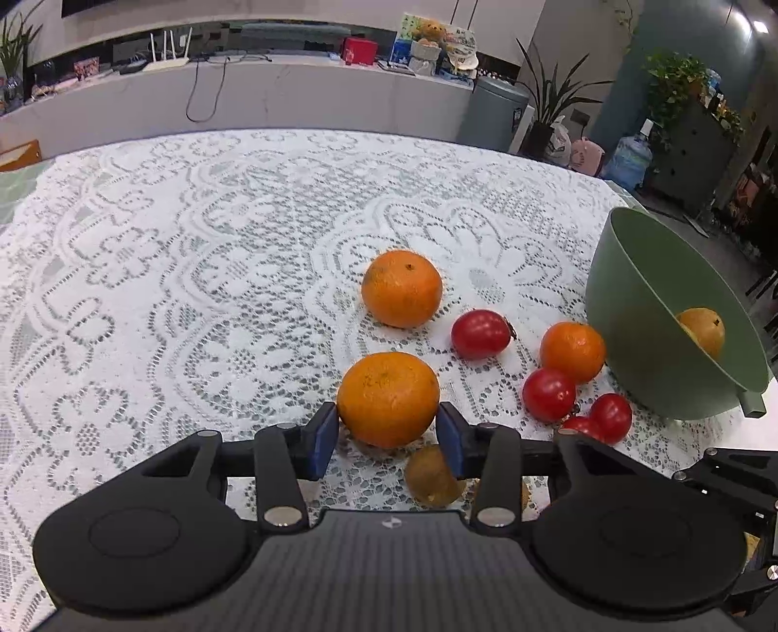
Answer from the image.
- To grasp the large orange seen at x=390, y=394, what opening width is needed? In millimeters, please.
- 40 millimeters
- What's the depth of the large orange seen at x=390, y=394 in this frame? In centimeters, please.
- 13.7 centimeters
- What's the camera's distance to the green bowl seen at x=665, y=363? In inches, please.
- 6.9 inches
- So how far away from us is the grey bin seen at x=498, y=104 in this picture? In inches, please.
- 51.4 inches
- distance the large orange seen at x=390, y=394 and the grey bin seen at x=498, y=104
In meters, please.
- 1.589 meters
